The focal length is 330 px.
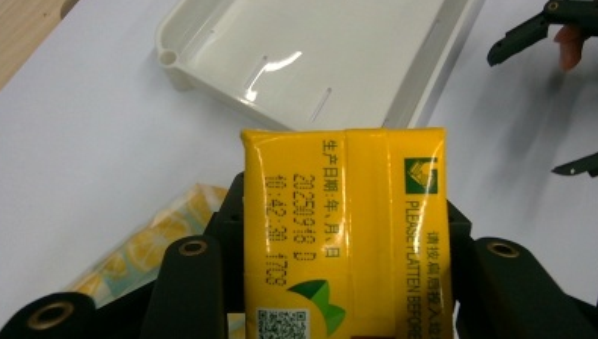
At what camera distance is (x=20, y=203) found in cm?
24.6

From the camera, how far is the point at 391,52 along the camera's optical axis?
0.989 ft

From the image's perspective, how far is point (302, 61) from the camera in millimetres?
295

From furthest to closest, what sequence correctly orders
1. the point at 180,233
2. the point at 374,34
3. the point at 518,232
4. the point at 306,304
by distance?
1. the point at 374,34
2. the point at 518,232
3. the point at 180,233
4. the point at 306,304

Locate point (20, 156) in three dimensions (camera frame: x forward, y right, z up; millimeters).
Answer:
(256, -219, 10)

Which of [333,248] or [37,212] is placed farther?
[37,212]

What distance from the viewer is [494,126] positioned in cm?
28.4

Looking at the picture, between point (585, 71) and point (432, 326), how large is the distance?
0.354 metres

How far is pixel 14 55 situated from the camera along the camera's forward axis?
0.971ft

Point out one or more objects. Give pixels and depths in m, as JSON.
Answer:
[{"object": "white tray", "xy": [206, 47], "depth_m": 0.295}]

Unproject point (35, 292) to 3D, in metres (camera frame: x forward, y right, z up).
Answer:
(0.231, -0.187, -0.088)

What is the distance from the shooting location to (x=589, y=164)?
0.209 metres

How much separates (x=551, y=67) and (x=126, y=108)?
0.380 meters

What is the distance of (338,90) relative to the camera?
0.944 feet

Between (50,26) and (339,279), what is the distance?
377 millimetres

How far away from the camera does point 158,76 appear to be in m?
0.282

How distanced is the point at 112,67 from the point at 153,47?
38 mm

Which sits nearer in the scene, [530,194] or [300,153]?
[300,153]
